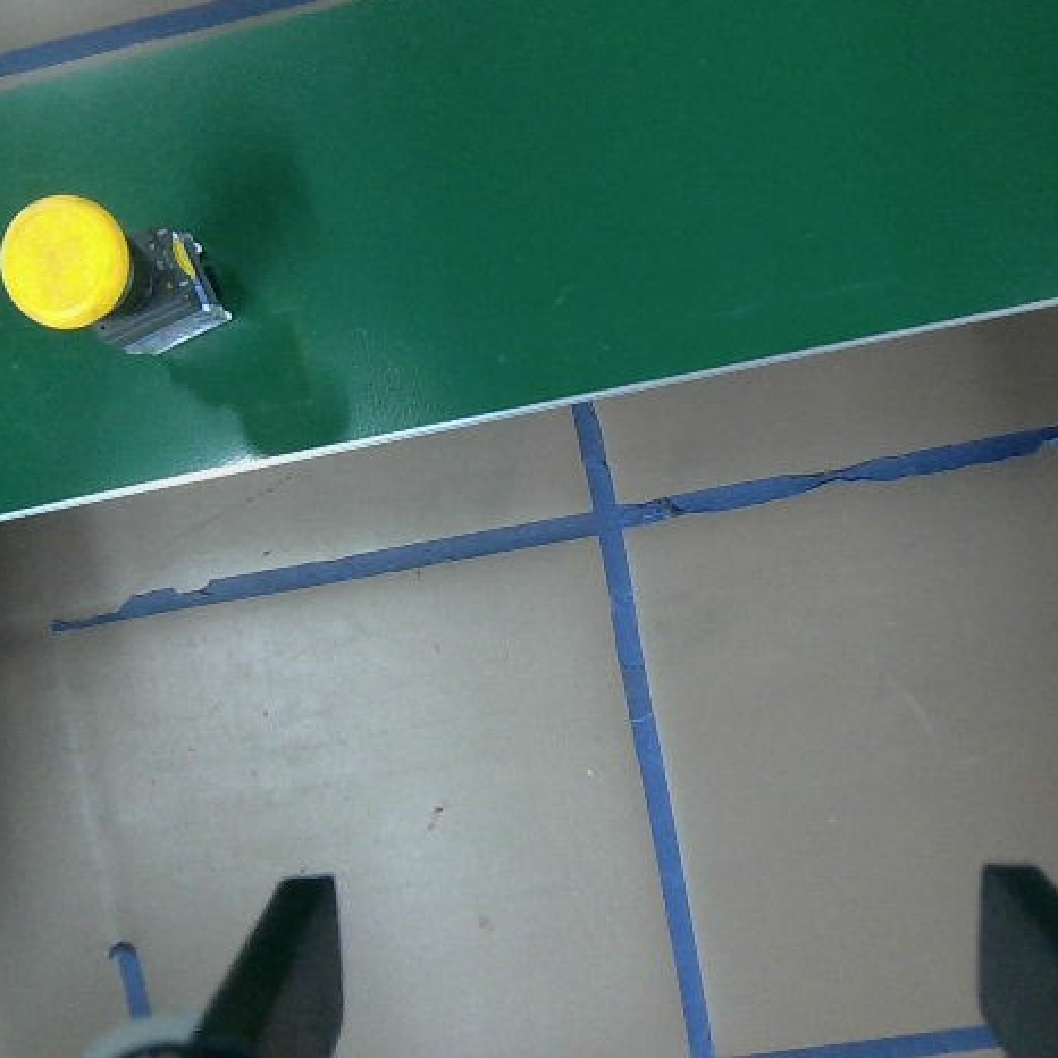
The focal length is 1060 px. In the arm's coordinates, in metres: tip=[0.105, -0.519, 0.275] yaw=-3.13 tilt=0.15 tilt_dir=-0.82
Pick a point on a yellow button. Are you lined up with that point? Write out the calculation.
Yellow button: pixel (62, 250)
Going straight down, the gripper lands at: (674, 650)
Offset right in the image ≈ -0.170 m
Offset up in the image ≈ 0.136 m
Image right, in the arm's axes = (cos(yaw), sin(yaw)) = (cos(-3.13), sin(-3.13)) = (-1.000, -0.012)
Image up, in the arm's axes = (-sin(yaw), cos(yaw)) = (0.012, -1.000)
Move = offset right × image right + offset up × image up = -0.170 × (-1.000, -0.012) + 0.136 × (0.012, -1.000) = (0.172, -0.134) m
Goal = tip + move = (0.105, -0.519) + (0.172, -0.134) = (0.277, -0.653) m
Length of the move = √(0.172² + (-0.134)²) = 0.218 m
Lined up (within 0.02 m)? 0.218 ≥ 0.02, so no
